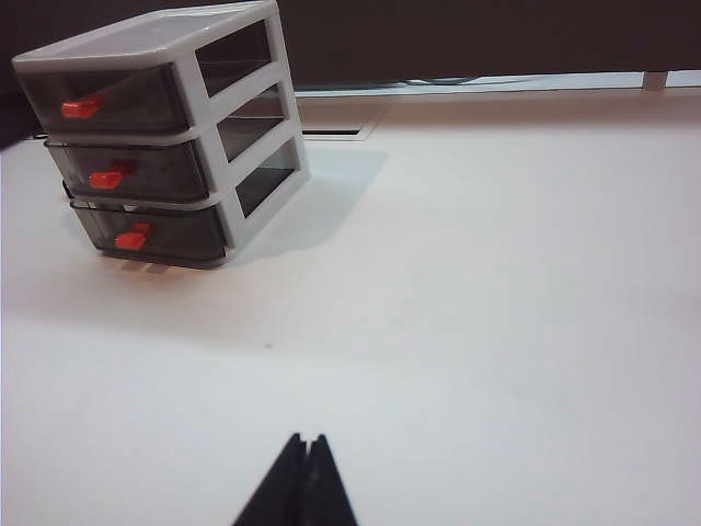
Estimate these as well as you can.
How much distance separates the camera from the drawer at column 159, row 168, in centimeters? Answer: 32.7
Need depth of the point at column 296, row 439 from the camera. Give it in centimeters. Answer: 24.2
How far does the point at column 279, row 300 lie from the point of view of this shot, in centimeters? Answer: 34.3
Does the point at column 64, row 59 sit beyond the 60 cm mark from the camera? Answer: No
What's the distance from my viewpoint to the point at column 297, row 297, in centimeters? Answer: 34.4
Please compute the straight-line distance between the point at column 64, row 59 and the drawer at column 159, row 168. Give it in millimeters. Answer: 81
